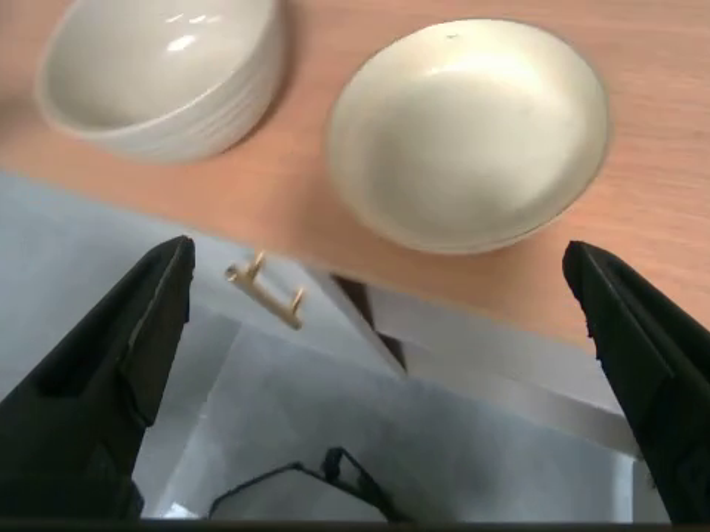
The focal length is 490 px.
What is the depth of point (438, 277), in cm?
25.4
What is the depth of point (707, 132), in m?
0.255
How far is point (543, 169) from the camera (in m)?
0.264
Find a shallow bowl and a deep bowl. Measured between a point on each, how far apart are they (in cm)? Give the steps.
Shallow bowl: at (468, 133), depth ≈ 28.6 cm
Deep bowl: at (157, 67), depth ≈ 32.6 cm
Offset across the image ≈ 20.6 cm
Depth offset = 32.6 − 28.6 = 4.0 cm
Total distance = √(offset across the image² + depth offset²) = √(20.6² + 4.0²) = 21.0 cm
